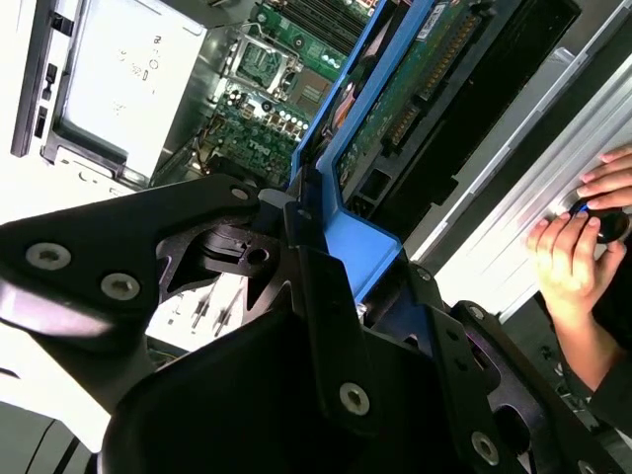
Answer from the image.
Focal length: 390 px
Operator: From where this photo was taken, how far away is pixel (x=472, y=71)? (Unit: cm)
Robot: Close to 11.5 cm.
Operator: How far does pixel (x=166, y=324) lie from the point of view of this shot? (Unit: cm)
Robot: About 62.3 cm.
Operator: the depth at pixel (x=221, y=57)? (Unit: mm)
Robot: The depth is 382 mm.
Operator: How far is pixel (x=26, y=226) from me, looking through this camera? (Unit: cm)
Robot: Around 6.9 cm.
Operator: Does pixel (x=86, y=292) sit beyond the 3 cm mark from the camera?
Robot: Yes.
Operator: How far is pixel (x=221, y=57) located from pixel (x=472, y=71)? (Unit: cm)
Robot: It comes to 32.6 cm.
